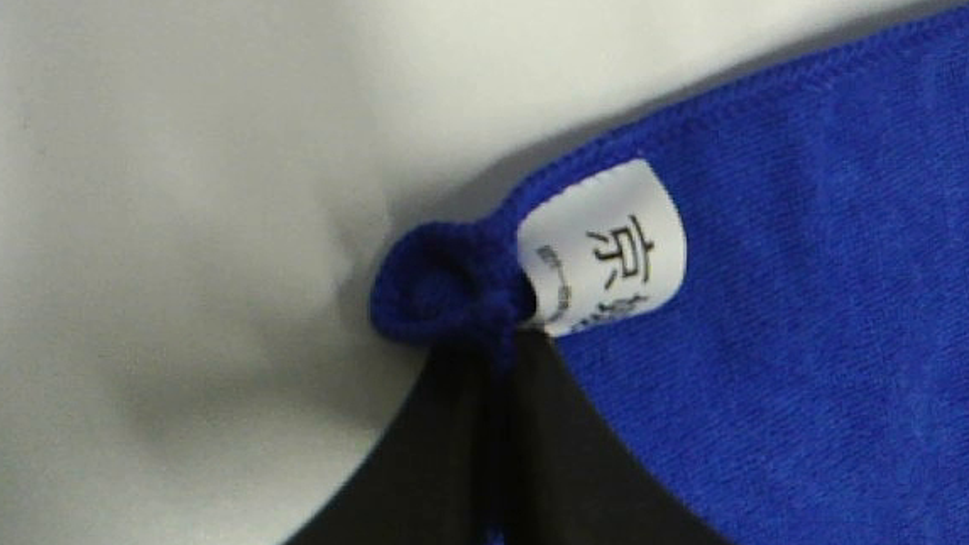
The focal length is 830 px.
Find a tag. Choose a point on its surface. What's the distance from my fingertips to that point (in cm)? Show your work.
Where the fingertips would meet: pixel (486, 394), depth: about 12.1 cm
Tag: pixel (601, 249), depth: about 12.1 cm
Forward = object depth - fingertip depth = 12.1 - 12.1 = 0.0 cm
Right of the fingertips: about 1.7 cm
Down from the fingertips: about -2.1 cm
Straight-line distance = sqrt(forward^2 + right^2 + down^2) = sqrt(0.0^2 + 1.7^2 + (-2.1)^2) = 2.7 cm
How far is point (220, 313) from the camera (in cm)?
11.1
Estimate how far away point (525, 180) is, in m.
0.12
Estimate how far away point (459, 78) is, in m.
0.12
